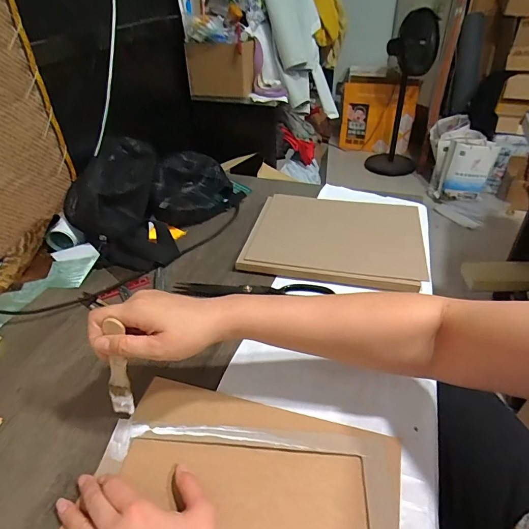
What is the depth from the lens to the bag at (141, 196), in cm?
74.7
